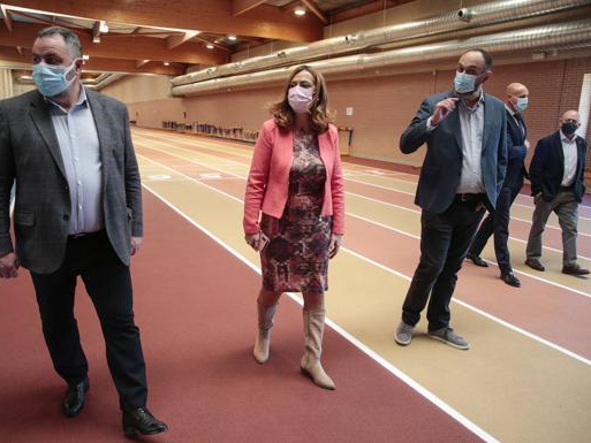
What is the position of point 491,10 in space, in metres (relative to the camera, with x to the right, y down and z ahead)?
(4.49, -4.85, 10.90)

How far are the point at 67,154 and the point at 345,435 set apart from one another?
6.68ft

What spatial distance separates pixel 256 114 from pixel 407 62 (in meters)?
13.9

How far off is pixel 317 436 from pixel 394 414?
52 cm

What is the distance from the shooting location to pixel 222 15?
15.4m

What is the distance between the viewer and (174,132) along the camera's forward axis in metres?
36.7

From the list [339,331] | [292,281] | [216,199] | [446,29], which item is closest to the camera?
[292,281]

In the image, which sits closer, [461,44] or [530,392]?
[530,392]

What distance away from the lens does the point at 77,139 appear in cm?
213

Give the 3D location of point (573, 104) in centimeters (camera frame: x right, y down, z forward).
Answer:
(670, -284, 1156)

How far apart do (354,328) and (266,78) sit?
771 inches

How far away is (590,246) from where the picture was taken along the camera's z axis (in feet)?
22.7

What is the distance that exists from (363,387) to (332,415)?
1.29 ft

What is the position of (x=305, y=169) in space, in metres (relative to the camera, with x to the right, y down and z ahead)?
(0.06, -0.31, 2.76)

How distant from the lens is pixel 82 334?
3521 mm

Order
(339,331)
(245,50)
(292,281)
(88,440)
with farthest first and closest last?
(245,50), (339,331), (292,281), (88,440)

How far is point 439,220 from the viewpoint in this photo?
331cm

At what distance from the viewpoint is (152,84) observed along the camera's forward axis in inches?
1689

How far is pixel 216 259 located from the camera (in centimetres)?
550

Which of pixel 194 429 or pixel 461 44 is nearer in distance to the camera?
pixel 194 429

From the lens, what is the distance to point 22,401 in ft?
8.81

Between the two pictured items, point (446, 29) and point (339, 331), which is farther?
point (446, 29)

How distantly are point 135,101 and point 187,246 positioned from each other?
46.9 meters
